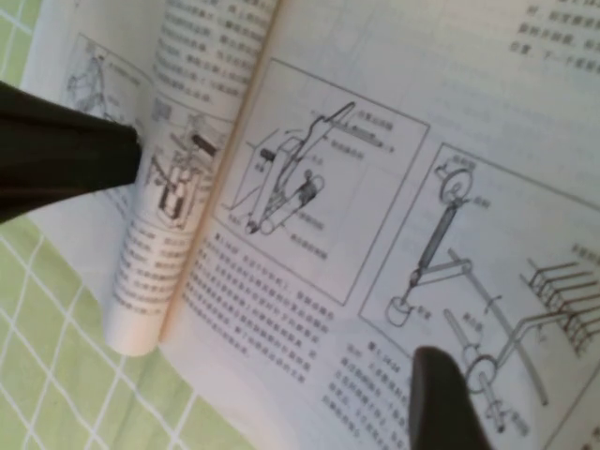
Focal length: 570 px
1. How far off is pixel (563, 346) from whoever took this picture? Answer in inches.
roughly 5.9 inches
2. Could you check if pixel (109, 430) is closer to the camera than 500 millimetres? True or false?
true
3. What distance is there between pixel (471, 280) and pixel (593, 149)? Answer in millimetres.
roughly 47 millimetres
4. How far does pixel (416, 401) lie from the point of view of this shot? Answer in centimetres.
roughly 9.4 centimetres
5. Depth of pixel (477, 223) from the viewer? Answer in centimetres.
roughly 16.4 centimetres
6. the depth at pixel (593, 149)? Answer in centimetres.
roughly 14.7 centimetres
